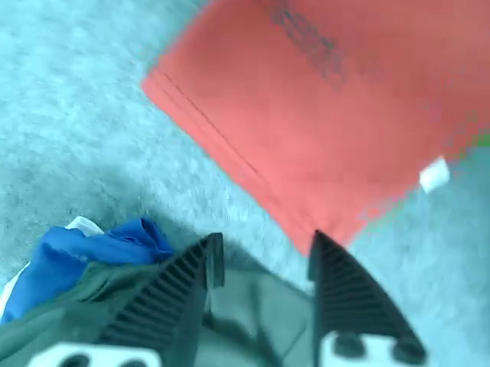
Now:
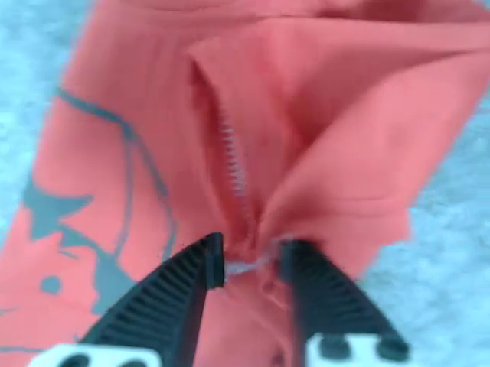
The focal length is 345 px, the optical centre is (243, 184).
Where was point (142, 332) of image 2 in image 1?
on the gripper
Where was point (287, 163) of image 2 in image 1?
out of view
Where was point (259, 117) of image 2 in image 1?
out of view
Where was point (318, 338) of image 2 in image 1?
on the gripper
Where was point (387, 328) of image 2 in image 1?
on the gripper
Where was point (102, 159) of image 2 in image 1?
out of view
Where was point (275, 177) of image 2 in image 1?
out of view
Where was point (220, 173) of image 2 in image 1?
out of view
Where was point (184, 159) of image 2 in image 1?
out of view
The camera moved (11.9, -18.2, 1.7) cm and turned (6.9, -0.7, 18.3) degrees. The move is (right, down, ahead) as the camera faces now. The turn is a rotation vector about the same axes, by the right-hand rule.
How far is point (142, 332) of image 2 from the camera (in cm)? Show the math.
In image 1: it moves with the camera, so can't triangulate
Depth ≈ 8.3 cm
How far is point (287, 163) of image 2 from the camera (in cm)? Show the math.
In image 1: out of view, so can't triangulate
Depth ≈ 12.9 cm
